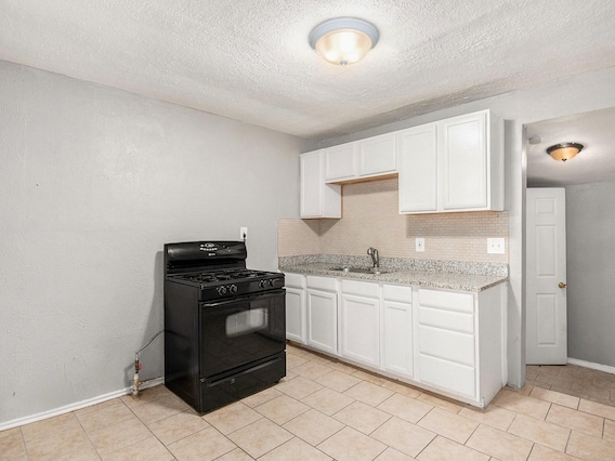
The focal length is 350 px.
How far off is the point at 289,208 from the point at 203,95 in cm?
155

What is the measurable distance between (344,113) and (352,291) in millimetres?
1630

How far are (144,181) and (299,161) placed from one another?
5.79 ft

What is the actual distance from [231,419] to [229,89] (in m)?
2.35

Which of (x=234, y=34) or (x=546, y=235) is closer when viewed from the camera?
(x=234, y=34)

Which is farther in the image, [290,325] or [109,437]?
[290,325]

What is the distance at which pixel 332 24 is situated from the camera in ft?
5.87

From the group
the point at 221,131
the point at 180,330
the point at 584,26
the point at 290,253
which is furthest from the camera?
the point at 290,253

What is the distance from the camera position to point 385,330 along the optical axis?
2850mm

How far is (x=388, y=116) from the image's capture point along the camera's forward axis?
332cm

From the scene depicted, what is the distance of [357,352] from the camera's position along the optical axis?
3062mm

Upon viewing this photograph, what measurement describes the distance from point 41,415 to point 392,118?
11.8 ft

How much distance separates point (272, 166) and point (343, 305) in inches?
65.6

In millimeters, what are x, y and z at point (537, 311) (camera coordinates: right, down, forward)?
(2838, 995, 4248)

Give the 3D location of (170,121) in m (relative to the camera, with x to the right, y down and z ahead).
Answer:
(-1.15, -0.92, 3.01)

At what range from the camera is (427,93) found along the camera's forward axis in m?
2.74

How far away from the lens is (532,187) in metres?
4.54

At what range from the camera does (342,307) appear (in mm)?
3177

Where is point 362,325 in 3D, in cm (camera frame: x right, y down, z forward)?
(47, 82, 302)

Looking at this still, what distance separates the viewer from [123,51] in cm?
216

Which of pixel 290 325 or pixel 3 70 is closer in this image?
pixel 3 70

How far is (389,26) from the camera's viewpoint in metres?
1.84

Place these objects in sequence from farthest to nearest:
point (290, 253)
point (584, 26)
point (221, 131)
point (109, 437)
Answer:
point (290, 253) > point (221, 131) > point (109, 437) > point (584, 26)
